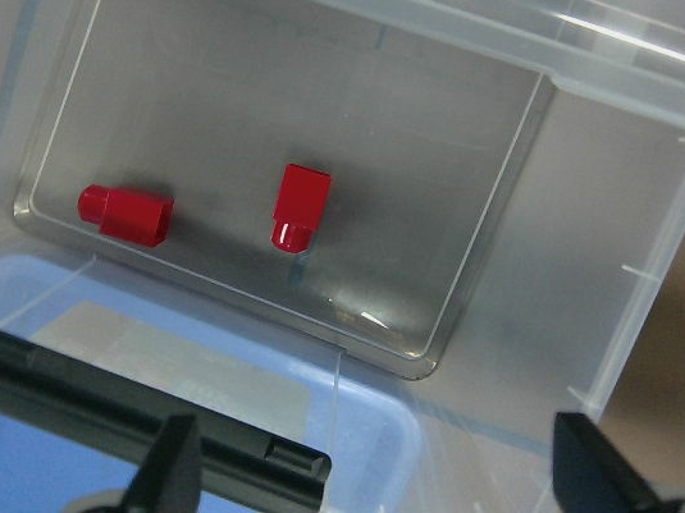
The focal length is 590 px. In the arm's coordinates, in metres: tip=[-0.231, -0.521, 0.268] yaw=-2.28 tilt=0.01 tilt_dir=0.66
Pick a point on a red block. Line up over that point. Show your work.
Red block: pixel (132, 215)
Where the gripper would land: (353, 249)
Error right in the picture: about -0.146 m
Error up in the picture: about 0.030 m
Picture right, in the arm's axes = (cos(yaw), sin(yaw)) = (cos(-2.28), sin(-2.28)) = (-0.651, -0.759)
Picture up, in the arm's axes = (-sin(yaw), cos(yaw)) = (0.759, -0.651)
Move = error right * picture right + error up * picture up = -0.146 * (-0.651, -0.759) + 0.030 * (0.759, -0.651) = (0.118, 0.091) m
Goal = tip + move = (-0.231, -0.521) + (0.118, 0.091) = (-0.113, -0.430) m
Length of the move = sqrt(0.118^2 + 0.091^2) = 0.149 m
Lined up before moving (within 0.02 m)? 0.149 >= 0.02, so no
